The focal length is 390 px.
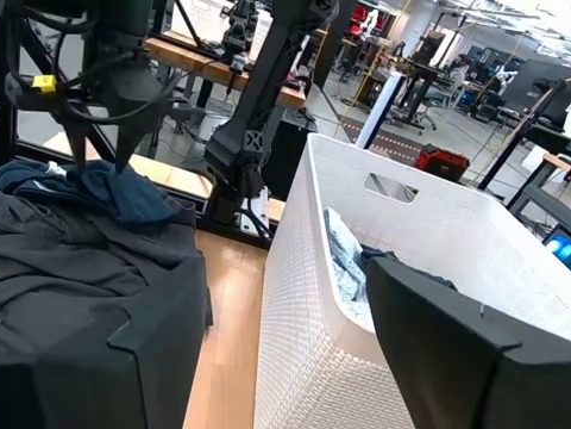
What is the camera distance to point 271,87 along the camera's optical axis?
0.550 metres

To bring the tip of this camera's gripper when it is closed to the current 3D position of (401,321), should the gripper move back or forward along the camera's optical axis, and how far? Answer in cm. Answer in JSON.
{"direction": "back", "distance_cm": 2.2}

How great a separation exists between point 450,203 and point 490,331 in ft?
1.869

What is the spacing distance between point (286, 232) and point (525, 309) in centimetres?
29.5

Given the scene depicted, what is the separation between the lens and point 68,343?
5.8 centimetres

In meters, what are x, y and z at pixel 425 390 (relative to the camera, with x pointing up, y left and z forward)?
(-0.035, -0.028, 0.080)

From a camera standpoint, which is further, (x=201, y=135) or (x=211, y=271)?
(x=201, y=135)

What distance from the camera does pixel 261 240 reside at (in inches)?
25.46

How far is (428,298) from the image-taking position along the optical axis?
8.0 cm

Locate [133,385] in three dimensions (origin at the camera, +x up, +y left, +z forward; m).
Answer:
(-0.027, 0.024, 0.058)

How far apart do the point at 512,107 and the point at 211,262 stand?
14.377ft

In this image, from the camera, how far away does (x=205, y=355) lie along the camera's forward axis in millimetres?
434

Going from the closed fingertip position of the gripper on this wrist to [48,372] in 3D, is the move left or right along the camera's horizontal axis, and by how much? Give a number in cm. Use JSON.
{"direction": "left", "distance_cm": 2.4}

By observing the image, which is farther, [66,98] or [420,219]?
[420,219]

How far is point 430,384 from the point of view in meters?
0.078

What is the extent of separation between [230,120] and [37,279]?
337mm

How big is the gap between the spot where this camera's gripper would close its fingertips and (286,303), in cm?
28.3

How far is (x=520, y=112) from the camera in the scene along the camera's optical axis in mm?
4014

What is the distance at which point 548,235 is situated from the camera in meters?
3.199

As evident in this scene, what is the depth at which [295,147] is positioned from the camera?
2.351 metres

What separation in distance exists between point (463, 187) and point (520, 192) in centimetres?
361.9

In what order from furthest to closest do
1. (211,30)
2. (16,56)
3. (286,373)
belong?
1. (211,30)
2. (16,56)
3. (286,373)

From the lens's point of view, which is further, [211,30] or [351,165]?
[211,30]

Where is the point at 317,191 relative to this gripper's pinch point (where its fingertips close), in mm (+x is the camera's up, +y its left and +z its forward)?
(41, -30, 267)

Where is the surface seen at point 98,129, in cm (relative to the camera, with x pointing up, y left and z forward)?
(12.9, 28.3, 55.4)

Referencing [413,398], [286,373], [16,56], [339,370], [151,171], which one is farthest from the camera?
[151,171]

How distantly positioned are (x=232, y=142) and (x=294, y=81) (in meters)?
1.517
